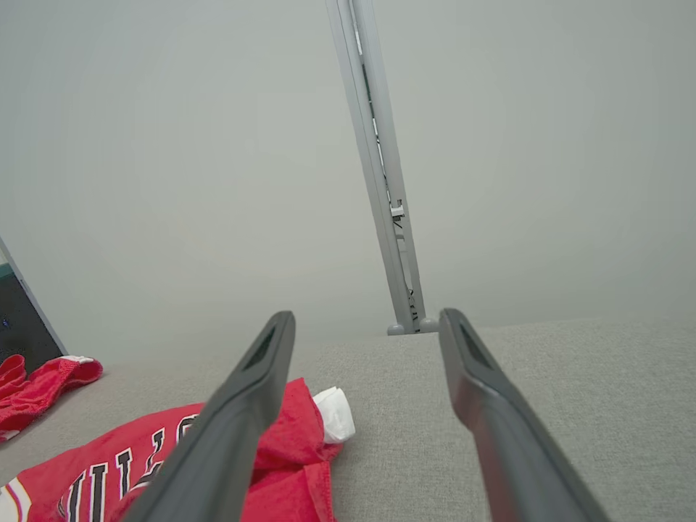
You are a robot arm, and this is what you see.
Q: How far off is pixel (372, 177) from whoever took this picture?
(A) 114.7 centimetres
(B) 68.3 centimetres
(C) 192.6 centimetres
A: B
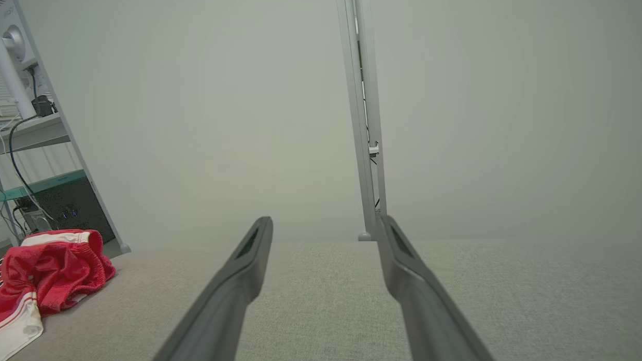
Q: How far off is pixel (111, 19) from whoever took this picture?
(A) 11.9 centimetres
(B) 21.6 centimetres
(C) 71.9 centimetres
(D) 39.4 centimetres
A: C
